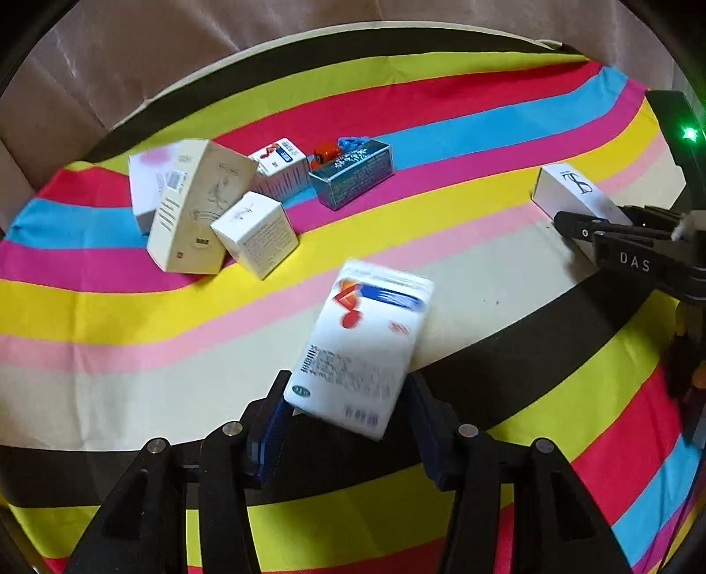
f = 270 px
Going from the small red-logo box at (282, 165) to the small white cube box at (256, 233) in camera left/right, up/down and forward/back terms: 5 mm to the left, 70 mm down and 36 mm back.
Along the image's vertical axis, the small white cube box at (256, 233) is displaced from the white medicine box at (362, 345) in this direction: up.
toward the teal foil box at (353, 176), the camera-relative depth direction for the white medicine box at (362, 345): farther
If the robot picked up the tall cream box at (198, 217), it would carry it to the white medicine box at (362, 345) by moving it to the right in the frame.
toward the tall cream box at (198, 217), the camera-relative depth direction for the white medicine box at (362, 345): farther
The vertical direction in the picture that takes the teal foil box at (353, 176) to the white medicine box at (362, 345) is down.
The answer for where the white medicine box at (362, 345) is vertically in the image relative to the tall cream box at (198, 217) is down.
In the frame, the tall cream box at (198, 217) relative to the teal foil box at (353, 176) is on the left.
